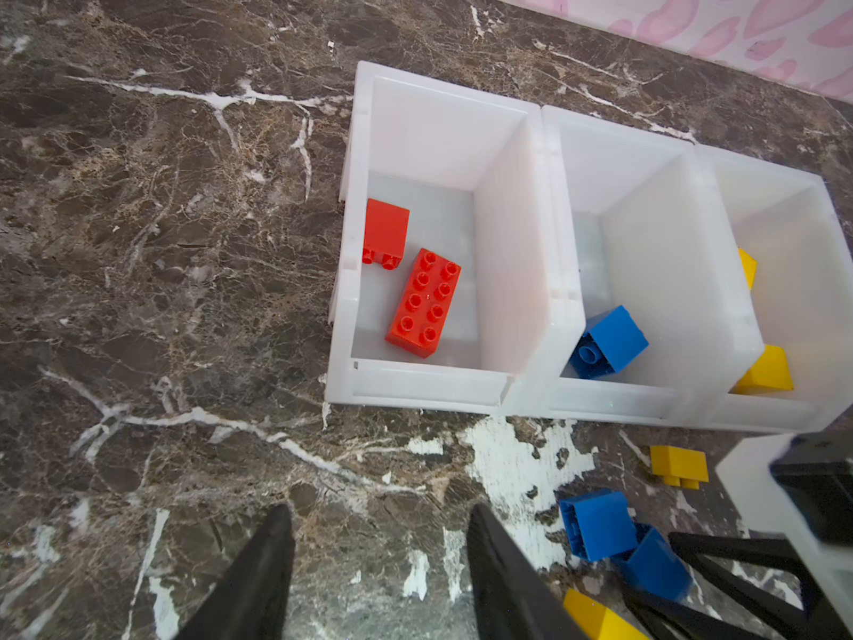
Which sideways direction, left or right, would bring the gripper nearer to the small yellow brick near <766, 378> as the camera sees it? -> Right.
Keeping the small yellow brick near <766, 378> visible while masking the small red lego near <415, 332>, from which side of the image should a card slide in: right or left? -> Left.
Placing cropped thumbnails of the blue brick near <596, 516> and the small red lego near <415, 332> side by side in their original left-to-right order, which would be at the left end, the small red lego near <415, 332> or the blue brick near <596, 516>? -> The small red lego.
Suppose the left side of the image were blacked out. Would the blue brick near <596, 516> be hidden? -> No.
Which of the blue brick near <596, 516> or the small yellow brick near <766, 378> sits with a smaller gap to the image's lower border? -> The blue brick.
